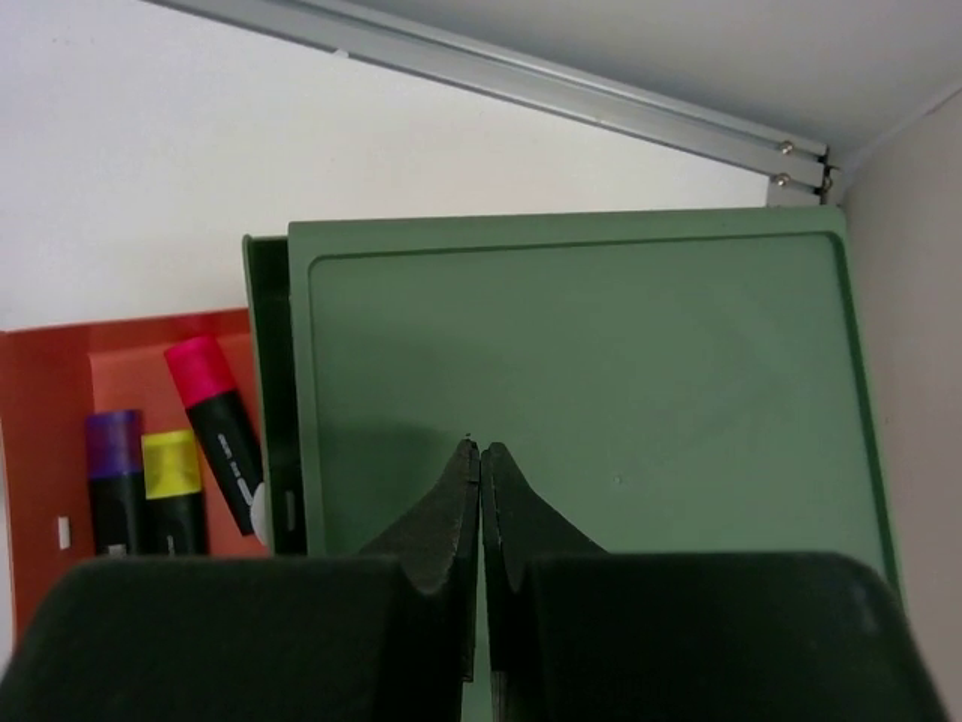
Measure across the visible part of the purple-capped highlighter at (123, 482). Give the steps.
Physical span ≈ 2.6 cm
Edges: (89, 485), (143, 481)
Span in pixels = √((143 - 89)² + (485 - 481)²) = 54 px
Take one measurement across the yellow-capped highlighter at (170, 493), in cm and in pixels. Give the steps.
Physical span ≈ 2.6 cm
Edges: (146, 496), (201, 491)
Span in pixels = √((201 - 146)² + (496 - 491)²) = 55 px
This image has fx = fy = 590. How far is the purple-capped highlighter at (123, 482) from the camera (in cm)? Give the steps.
Depth = focal length × physical span / span in pixels = 590 × 2.6 / 54 = 28.4 cm
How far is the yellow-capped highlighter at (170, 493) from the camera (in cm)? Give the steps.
Depth = focal length × physical span / span in pixels = 590 × 2.6 / 55 = 27.9 cm
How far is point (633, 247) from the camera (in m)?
0.20
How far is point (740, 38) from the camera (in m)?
0.43
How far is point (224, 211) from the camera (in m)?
0.40
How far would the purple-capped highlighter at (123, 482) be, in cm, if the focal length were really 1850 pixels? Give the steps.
Depth = focal length × physical span / span in pixels = 1850 × 2.6 / 54 = 89.1 cm
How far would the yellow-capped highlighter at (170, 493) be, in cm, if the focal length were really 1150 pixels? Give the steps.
Depth = focal length × physical span / span in pixels = 1150 × 2.6 / 55 = 54.4 cm
